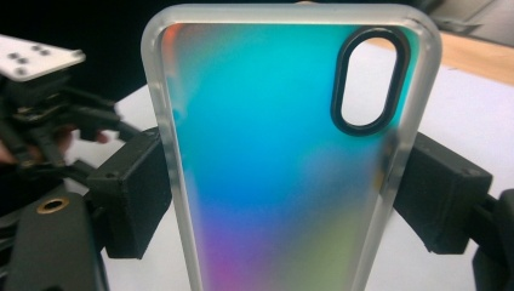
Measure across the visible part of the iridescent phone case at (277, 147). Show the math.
Actual size ≈ 7.7 cm
Endpoints: (164, 147), (411, 147)
Apparent size = 411 - 164 = 247 px
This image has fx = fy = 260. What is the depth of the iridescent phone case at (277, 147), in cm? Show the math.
Distance from the camera = focal length * actual size / apparent size = 260 * 7.7 / 247 = 8.1 cm
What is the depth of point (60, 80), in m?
0.259
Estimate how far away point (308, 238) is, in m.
0.099
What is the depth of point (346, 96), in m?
0.360
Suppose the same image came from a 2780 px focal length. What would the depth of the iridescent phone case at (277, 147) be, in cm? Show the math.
Distance from the camera = focal length * actual size / apparent size = 2780 * 7.7 / 247 = 86.7 cm
